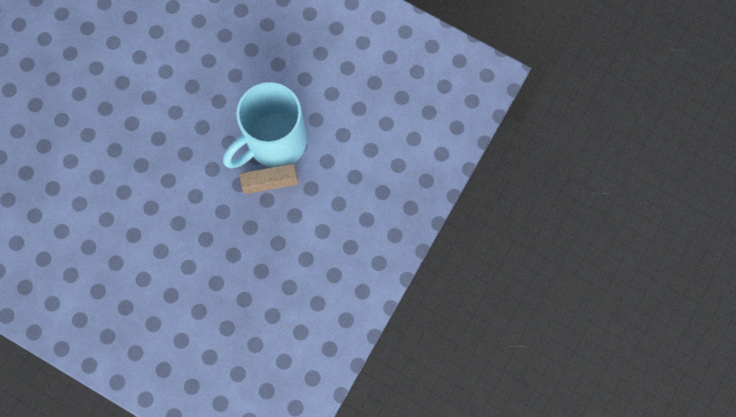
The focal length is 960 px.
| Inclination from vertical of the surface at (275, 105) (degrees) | 0 |
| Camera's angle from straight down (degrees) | 12 |
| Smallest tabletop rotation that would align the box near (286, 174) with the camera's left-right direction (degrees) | 11 |
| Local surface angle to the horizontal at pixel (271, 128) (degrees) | 0 |
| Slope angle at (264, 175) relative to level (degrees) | 0 |
